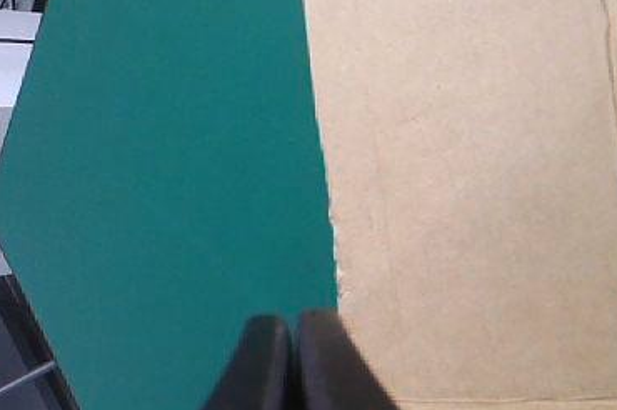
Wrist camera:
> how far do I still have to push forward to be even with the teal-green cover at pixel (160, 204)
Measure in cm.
31.6 centimeters
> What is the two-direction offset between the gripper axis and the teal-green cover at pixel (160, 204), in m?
left: 0.066 meters / down: 0.113 meters
